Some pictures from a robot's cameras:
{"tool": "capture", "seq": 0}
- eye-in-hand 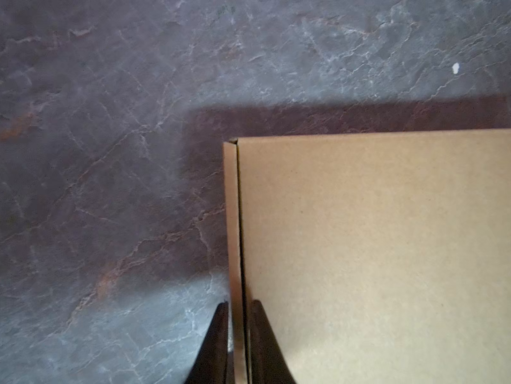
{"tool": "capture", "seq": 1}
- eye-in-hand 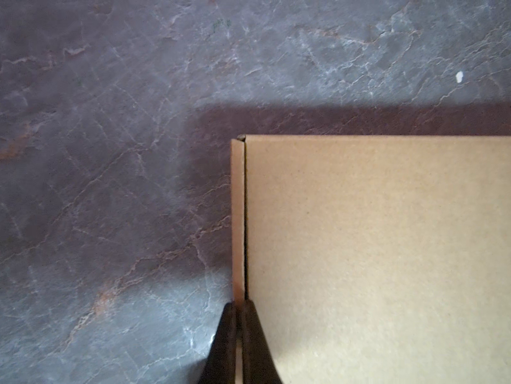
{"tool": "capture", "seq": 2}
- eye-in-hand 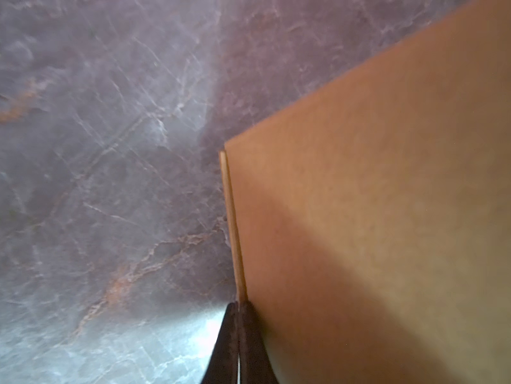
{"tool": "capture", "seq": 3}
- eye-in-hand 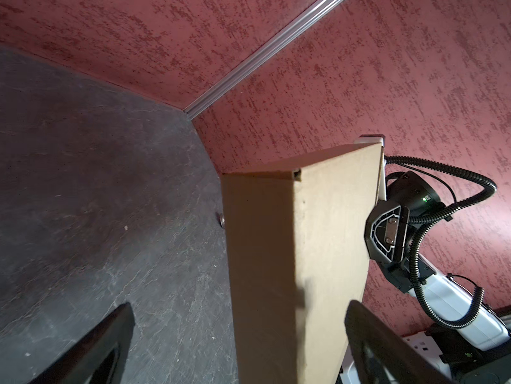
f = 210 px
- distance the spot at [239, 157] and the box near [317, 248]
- 28.3 inches
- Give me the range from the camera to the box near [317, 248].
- 4.1 inches
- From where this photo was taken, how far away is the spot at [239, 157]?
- 31.6 inches
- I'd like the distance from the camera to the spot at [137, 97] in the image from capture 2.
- 4.3 inches
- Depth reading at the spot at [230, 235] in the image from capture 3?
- 4.1 inches
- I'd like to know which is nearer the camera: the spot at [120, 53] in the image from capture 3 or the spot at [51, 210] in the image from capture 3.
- the spot at [51, 210] in the image from capture 3
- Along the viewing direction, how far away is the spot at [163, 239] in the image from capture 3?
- 15.3 inches
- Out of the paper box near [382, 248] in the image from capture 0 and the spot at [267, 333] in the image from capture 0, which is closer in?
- the spot at [267, 333] in the image from capture 0
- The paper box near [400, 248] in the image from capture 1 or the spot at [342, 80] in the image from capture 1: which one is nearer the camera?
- the paper box near [400, 248] in the image from capture 1
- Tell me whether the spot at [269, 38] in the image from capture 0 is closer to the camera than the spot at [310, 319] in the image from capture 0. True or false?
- false
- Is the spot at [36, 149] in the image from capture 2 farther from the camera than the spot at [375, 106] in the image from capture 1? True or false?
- false
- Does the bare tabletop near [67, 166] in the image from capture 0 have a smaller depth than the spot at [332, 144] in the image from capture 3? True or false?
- true
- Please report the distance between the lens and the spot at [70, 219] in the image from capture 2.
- 4.1 inches
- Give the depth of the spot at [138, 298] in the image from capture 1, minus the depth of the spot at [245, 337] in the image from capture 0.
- 1.2 inches
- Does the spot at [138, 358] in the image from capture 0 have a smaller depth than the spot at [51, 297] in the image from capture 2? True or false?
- false
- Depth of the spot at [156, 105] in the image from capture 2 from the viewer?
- 4.3 inches
